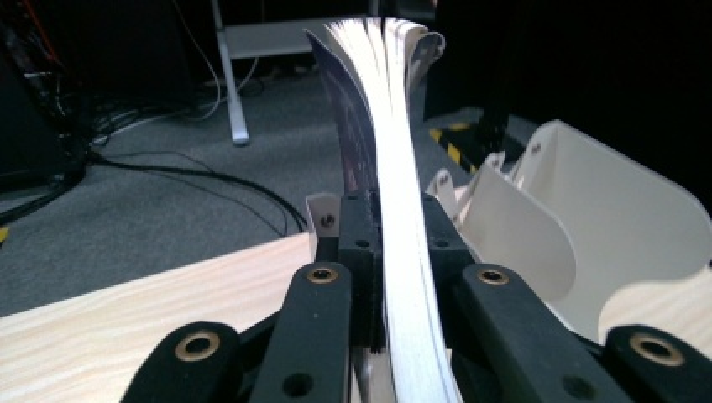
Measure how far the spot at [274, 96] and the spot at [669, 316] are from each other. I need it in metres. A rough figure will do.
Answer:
2.1 m
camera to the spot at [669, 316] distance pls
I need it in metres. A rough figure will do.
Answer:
0.4 m
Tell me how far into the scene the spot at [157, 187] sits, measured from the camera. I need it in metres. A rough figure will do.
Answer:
1.5 m
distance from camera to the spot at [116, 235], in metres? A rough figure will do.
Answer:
1.3 m
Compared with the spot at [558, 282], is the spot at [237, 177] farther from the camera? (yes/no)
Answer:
yes
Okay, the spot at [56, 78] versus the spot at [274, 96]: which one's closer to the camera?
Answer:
the spot at [56, 78]
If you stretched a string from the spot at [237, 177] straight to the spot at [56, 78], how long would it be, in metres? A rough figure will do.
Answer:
1.0 m
